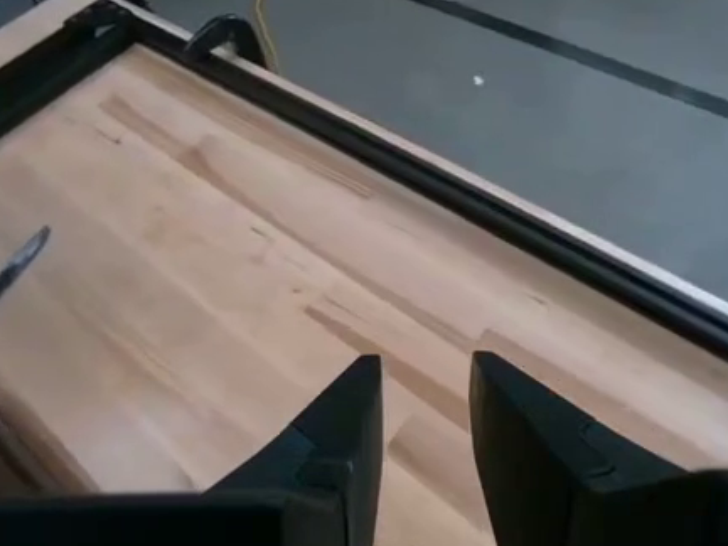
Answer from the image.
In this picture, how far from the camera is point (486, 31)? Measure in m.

Roughly 2.09 m from the viewpoint.

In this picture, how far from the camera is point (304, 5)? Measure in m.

Roughly 2.31 m from the viewpoint.

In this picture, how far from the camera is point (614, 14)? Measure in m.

Roughly 2.07 m from the viewpoint.

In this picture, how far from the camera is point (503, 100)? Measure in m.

Roughly 1.87 m from the viewpoint.

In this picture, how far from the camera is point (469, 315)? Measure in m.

Roughly 0.39 m from the viewpoint.

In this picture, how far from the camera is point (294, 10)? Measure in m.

Roughly 2.30 m from the viewpoint.

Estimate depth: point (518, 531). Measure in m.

About 0.08 m.

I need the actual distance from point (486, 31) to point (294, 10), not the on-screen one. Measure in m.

They're about 0.81 m apart.

